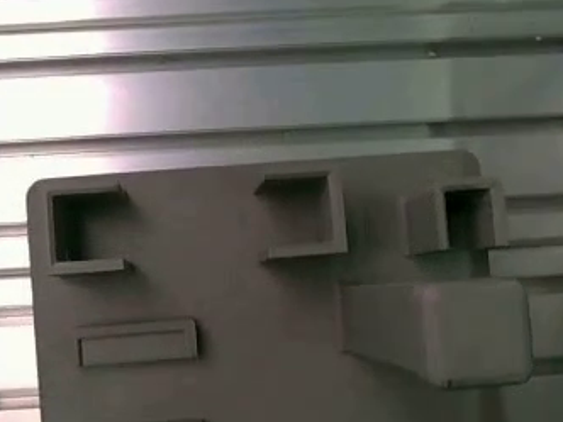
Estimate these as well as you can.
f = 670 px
depth reading for the grey moulded tray at pixel 246,363: 0.309 m.
distance from camera to pixel 356,39: 0.342 m.
pixel 129,70 range from camera: 0.325 m.
